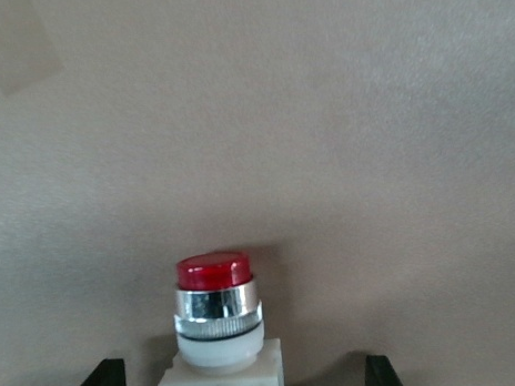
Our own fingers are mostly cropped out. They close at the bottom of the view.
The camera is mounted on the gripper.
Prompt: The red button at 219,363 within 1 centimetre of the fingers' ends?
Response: No.

